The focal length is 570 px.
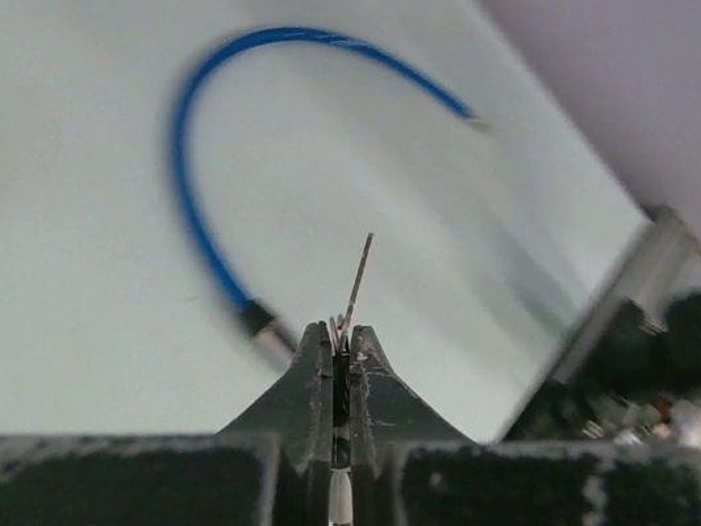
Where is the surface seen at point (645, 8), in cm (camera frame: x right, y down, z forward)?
(34.7, -30.0, 66.2)

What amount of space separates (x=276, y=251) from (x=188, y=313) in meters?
0.087

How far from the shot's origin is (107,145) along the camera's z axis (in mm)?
407

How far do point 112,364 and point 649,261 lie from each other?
2.015 feet

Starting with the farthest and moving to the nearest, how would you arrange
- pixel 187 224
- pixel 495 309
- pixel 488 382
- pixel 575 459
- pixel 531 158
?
pixel 531 158 > pixel 495 309 > pixel 488 382 > pixel 187 224 > pixel 575 459

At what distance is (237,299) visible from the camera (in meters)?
0.401

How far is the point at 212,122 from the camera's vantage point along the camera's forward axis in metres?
0.459

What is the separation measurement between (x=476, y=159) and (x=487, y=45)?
0.190m

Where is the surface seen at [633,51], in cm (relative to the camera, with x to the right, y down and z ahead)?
(34.8, -26.0, 69.3)

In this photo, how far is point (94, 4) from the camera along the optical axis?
44.8 centimetres

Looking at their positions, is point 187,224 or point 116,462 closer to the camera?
point 116,462

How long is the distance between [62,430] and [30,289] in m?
0.088

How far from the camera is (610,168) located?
78.2 cm

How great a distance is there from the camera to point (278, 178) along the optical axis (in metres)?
0.470

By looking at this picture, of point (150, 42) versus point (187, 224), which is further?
point (150, 42)

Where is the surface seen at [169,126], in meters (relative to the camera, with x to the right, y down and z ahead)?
(-0.140, -0.105, 0.438)

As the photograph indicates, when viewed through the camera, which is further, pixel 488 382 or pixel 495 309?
pixel 495 309

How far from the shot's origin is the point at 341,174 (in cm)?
50.5

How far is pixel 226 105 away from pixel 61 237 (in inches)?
6.98

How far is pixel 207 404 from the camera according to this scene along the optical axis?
1.219 feet

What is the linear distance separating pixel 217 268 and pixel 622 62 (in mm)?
589

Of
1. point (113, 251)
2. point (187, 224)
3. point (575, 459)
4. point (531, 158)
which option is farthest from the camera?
point (531, 158)

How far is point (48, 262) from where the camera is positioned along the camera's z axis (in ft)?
1.174
